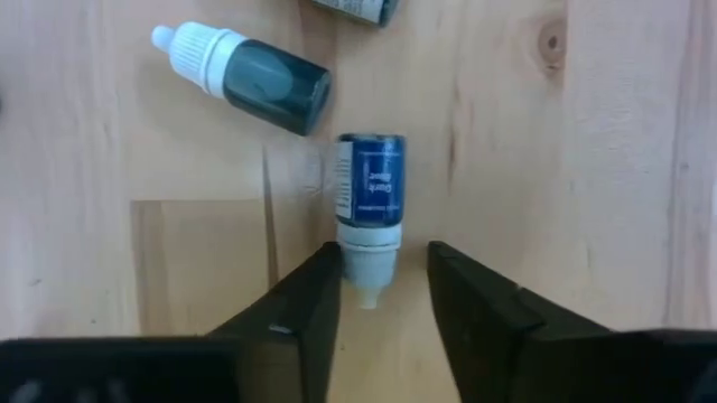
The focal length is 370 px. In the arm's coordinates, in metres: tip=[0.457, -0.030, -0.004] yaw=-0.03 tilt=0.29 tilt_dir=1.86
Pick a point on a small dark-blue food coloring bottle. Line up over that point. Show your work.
Small dark-blue food coloring bottle: pixel (370, 178)
Spot straight below the gripper: (391, 261)
Error right in the image ≈ -0.006 m
Error up in the image ≈ 0.026 m
Image right, in the arm's axes = (cos(yaw), sin(yaw)) = (cos(-0.03), sin(-0.03)) = (1.000, -0.030)
Image up, in the arm's axes = (-sin(yaw), cos(yaw)) = (0.030, 1.000)
Move = error right × image right + error up × image up = -0.006 × (1.000, -0.030) + 0.026 × (0.030, 1.000) = (-0.005, 0.026) m
Goal = tip + move = (0.457, -0.030) + (-0.005, 0.026) = (0.452, -0.004) m
Length of the move = √((-0.005)² + 0.026²) = 0.026 m
Lined up before the move (within 0.02 m)? 0.026 ≥ 0.02, so no
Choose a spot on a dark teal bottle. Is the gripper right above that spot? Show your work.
Dark teal bottle: pixel (263, 82)
Spot straight below the gripper: (391, 261)
Error right in the image ≈ -0.031 m
Error up in the image ≈ 0.049 m
Image right, in the arm's axes = (cos(yaw), sin(yaw)) = (cos(-0.03), sin(-0.03)) = (1.000, -0.030)
Image up, in the arm's axes = (-sin(yaw), cos(yaw)) = (0.030, 1.000)
Move = error right × image right + error up × image up = -0.031 × (1.000, -0.030) + 0.049 × (0.030, 1.000) = (-0.030, 0.050) m
Goal = tip + move = (0.457, -0.030) + (-0.030, 0.050) = (0.427, 0.020) m
Length of the move = √((-0.030)² + 0.050²) = 0.058 m
Lined up (within 0.02 m)? 0.058 ≥ 0.02, so no
